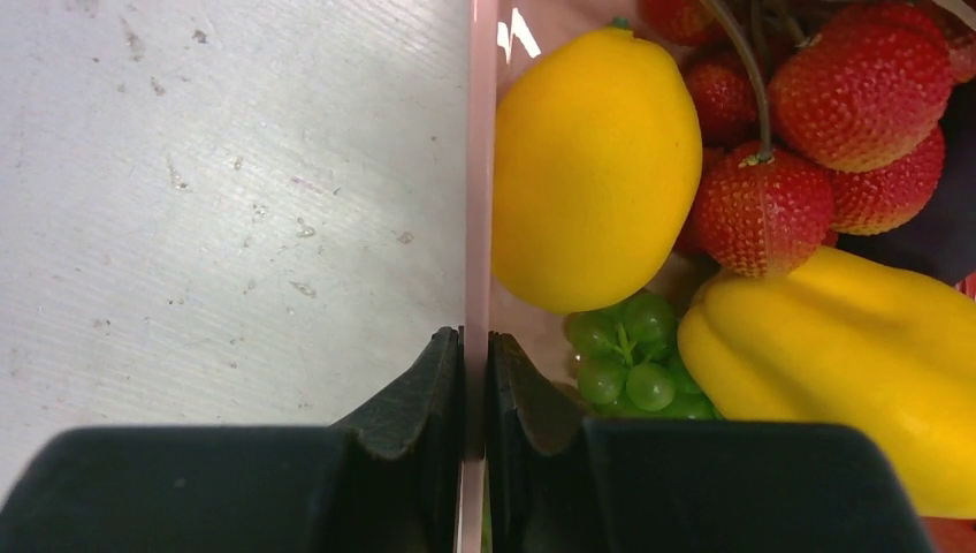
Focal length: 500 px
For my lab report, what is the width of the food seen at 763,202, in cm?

3.4 centimeters.

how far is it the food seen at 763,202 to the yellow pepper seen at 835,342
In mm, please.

42 millimeters.

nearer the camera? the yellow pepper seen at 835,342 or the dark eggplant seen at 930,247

The yellow pepper.

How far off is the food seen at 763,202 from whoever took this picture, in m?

0.129 meters.

